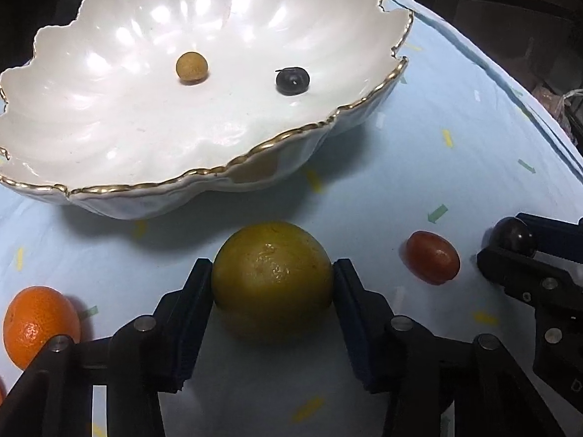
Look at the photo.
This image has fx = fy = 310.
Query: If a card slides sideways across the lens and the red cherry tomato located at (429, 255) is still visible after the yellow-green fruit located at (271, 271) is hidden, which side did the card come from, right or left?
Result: left
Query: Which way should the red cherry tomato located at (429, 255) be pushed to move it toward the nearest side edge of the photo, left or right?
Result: right
